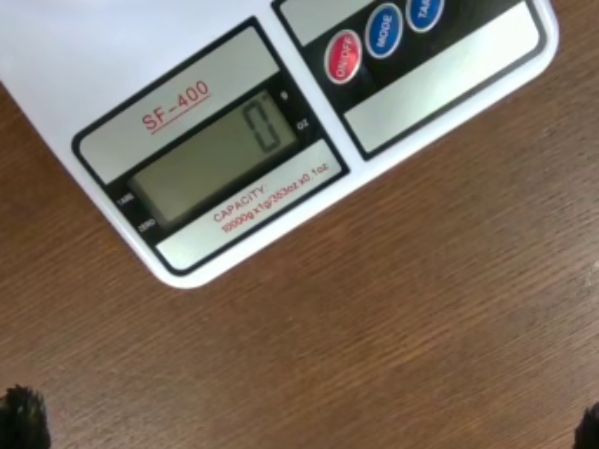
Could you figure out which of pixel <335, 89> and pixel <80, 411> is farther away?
Pixel <80, 411>.
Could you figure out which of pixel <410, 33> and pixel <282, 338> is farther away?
Pixel <282, 338>.
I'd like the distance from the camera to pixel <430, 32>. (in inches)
6.7 inches.
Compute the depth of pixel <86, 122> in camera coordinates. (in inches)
6.8 inches.
